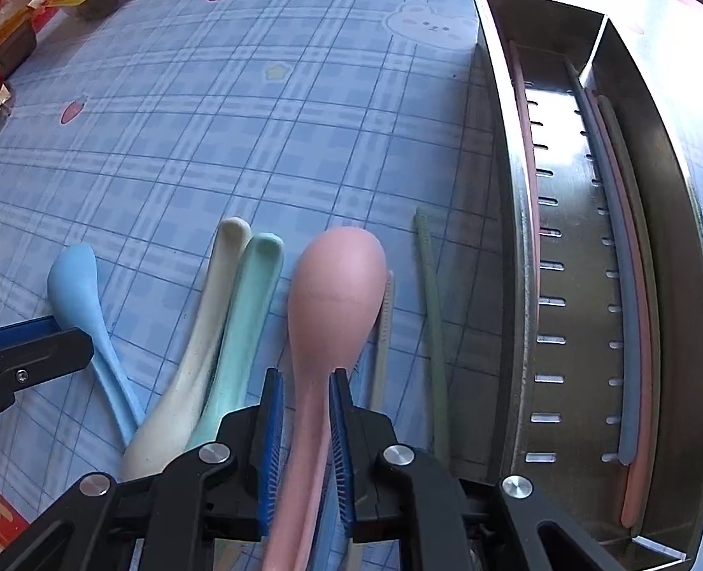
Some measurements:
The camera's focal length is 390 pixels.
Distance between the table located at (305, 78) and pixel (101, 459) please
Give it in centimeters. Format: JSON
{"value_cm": 23.0}
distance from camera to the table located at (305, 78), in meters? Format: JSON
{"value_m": 0.202}
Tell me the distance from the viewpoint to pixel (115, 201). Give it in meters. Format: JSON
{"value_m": 0.189}
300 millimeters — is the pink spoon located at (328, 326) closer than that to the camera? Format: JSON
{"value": true}
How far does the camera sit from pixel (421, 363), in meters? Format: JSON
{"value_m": 0.148}
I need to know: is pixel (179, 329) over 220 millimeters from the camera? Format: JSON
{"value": false}
